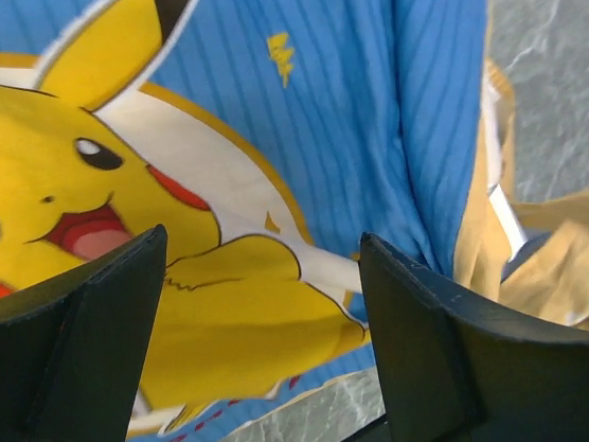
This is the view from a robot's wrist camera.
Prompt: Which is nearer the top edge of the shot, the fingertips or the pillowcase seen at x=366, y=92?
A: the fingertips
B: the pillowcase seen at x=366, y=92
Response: B

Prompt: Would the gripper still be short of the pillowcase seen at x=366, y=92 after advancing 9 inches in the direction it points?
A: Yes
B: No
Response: B

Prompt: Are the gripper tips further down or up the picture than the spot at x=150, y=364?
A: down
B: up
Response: B

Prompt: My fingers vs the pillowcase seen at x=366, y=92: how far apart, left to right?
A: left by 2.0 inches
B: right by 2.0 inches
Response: B

